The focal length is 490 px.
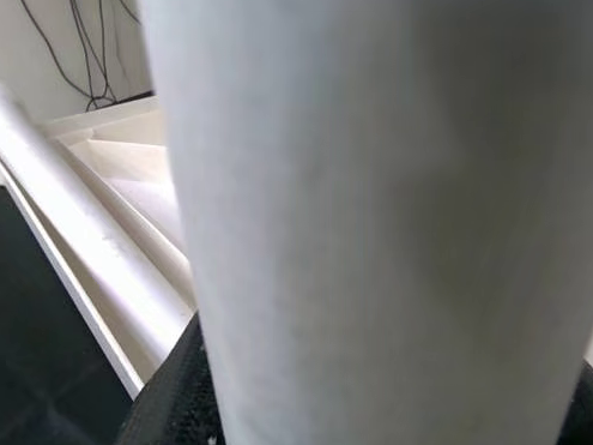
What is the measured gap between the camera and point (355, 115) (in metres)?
0.04

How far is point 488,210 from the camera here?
0.148ft

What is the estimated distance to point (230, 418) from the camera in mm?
61

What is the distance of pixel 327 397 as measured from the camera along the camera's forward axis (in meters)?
0.06

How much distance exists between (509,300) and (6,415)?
0.874 feet

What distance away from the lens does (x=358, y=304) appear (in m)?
0.05

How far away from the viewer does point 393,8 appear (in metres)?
0.04

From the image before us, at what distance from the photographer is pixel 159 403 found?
2.55 inches

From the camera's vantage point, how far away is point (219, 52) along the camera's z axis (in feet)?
0.15

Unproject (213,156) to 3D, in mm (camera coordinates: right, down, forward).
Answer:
(-8, -7, 50)

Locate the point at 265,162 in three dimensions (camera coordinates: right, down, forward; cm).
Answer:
(-0.3, -0.6, 4.7)

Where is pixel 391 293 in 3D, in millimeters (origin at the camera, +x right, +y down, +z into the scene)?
(10, 7, 49)

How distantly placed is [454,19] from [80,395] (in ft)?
0.87

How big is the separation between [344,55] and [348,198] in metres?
0.01

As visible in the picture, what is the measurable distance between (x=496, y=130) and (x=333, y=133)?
1.4cm

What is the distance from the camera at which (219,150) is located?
0.05 m
